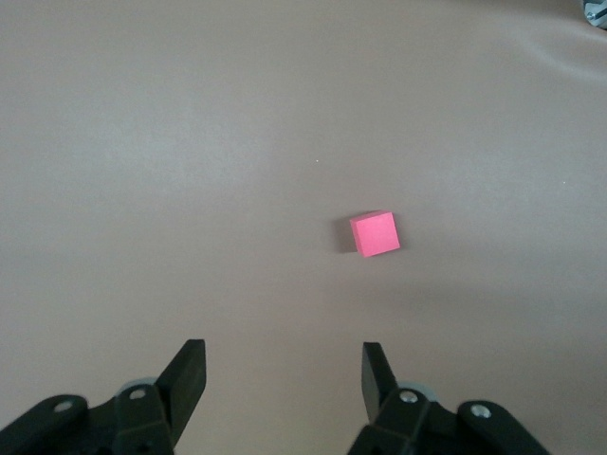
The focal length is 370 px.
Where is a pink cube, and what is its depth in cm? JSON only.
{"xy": [374, 229], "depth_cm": 57.9}
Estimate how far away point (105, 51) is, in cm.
59.7
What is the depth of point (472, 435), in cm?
9.6
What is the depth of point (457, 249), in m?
0.646
